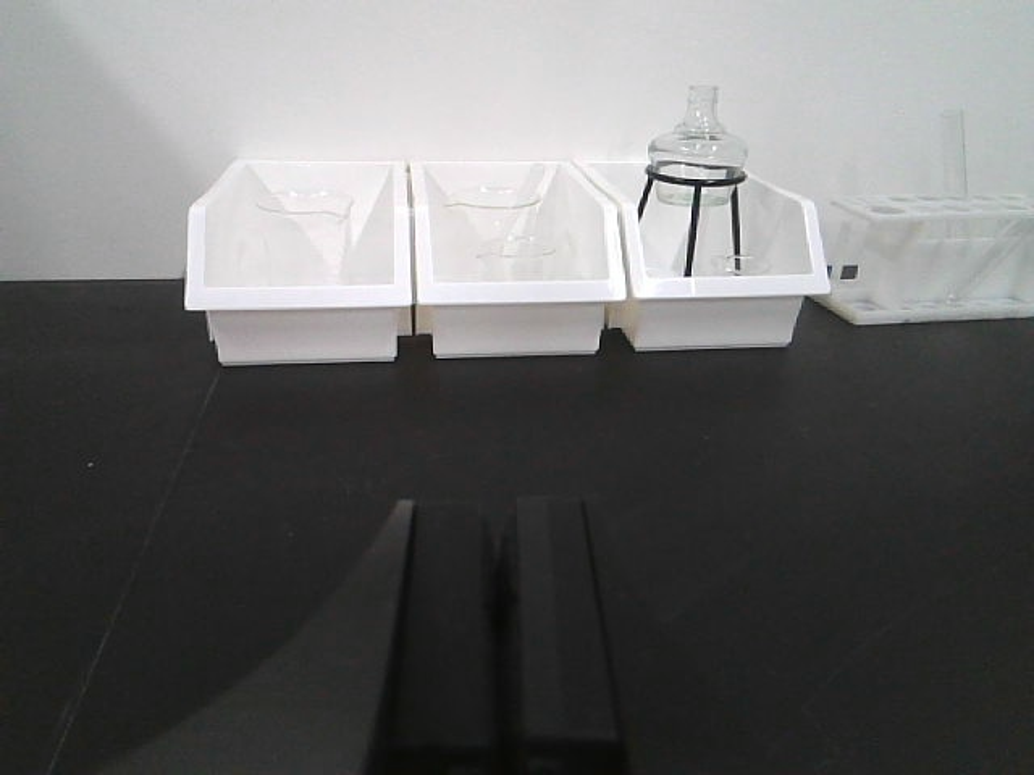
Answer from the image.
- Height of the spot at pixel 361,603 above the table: 19 centimetres
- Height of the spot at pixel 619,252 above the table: 8 centimetres
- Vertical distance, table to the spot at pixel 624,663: 20 centimetres
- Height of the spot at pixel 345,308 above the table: 5 centimetres
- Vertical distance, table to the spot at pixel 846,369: 0 centimetres
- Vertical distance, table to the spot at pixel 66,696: 0 centimetres
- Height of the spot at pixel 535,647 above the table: 20 centimetres
